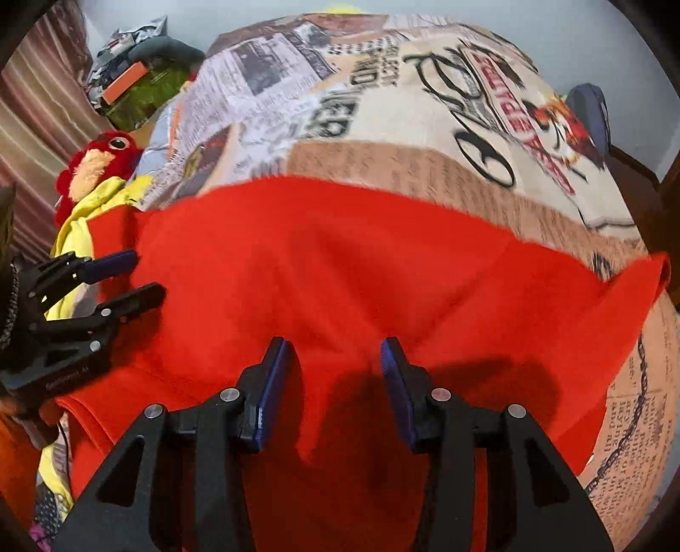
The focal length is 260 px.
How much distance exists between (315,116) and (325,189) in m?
0.11

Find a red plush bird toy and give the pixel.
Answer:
(100, 163)

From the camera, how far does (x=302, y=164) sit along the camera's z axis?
0.17 meters

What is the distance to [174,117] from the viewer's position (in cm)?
38.4

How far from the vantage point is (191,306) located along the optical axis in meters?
0.14

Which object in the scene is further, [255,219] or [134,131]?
[134,131]

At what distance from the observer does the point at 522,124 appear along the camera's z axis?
21.8 centimetres

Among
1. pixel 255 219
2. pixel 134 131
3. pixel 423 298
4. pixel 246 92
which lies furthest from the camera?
pixel 134 131

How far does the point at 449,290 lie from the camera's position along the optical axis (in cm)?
10.5

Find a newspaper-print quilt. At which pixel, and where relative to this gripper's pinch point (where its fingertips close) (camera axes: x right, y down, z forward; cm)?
(382, 106), offset (4.2, -18.5, 5.4)

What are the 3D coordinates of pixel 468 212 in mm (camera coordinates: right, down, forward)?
(83, -42, 141)

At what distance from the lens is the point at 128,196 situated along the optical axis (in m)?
0.36

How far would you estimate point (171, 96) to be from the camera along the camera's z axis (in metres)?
1.02

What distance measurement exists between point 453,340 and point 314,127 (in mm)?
187

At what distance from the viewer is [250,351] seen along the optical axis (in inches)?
4.75

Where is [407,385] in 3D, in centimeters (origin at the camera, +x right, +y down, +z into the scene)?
(2.5, 3.4, 7.8)

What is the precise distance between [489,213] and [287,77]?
392 millimetres

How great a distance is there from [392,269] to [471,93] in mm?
299

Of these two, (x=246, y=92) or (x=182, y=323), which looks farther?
(x=246, y=92)
